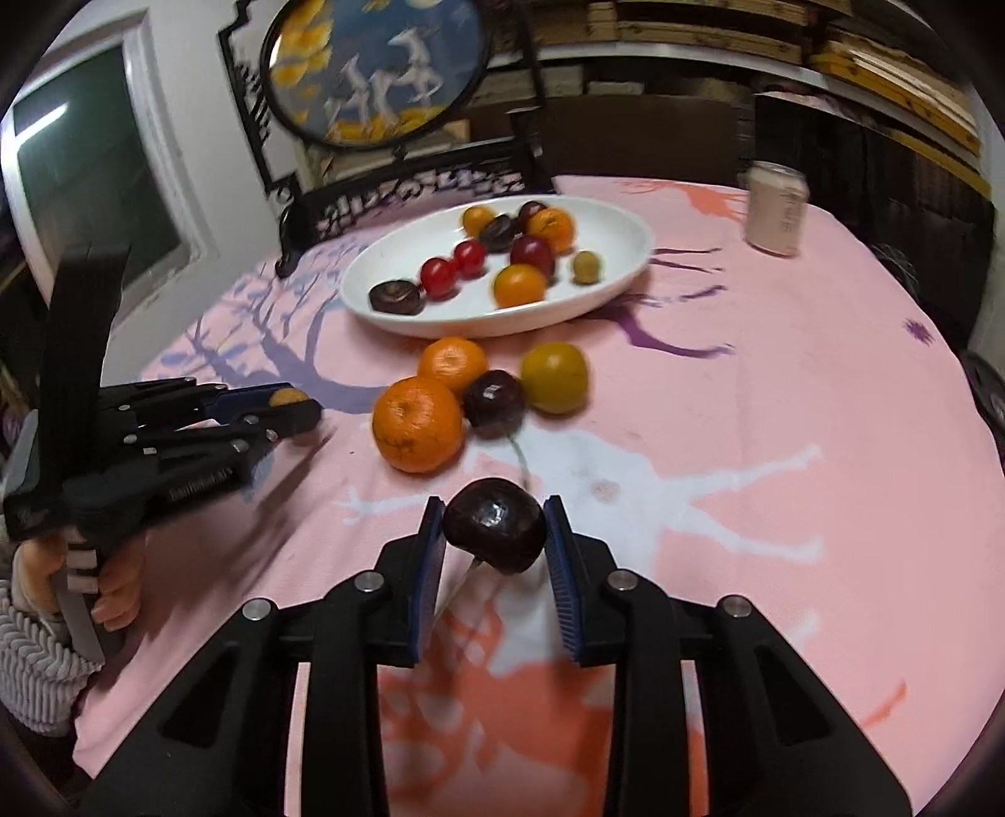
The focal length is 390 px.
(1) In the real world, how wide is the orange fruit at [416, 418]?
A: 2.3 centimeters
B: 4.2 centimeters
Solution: B
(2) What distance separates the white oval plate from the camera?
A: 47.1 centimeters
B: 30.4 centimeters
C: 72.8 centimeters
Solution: B
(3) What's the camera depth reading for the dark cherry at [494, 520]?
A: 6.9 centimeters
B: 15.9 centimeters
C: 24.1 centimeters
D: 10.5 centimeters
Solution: D
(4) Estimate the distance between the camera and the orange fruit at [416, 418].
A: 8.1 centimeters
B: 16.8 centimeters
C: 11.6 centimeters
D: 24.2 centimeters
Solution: B
